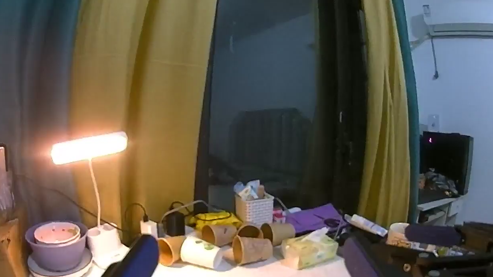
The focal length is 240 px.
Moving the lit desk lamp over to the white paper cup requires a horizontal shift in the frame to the right.
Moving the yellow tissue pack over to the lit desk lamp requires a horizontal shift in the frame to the left.
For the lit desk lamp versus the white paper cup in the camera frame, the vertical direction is up.
